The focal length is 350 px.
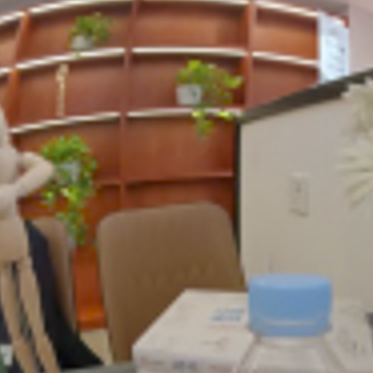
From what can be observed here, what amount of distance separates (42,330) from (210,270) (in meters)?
0.69

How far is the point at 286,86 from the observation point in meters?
2.44

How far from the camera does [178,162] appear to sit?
7.584 feet

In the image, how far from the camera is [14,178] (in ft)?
0.97

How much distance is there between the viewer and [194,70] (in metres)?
2.10

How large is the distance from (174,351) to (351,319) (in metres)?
0.20

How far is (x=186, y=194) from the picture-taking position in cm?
234.3

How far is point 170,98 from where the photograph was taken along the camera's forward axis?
231.6cm

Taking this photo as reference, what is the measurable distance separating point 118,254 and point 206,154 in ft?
4.96

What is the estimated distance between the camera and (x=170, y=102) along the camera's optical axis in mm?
2315

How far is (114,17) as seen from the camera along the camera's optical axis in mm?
2232

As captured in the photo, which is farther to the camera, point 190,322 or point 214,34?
point 214,34

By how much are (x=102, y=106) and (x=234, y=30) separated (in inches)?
41.36

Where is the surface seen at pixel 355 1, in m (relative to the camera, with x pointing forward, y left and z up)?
(2.239, -1.124, 1.547)

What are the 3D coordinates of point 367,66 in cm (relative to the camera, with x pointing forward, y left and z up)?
(232.0, -126.0, 100.1)

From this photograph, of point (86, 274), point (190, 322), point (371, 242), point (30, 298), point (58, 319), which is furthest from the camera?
point (86, 274)

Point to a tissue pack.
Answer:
(206, 346)

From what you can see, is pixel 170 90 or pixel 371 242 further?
pixel 170 90

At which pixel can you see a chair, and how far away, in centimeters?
(166, 250), 94.0 centimeters
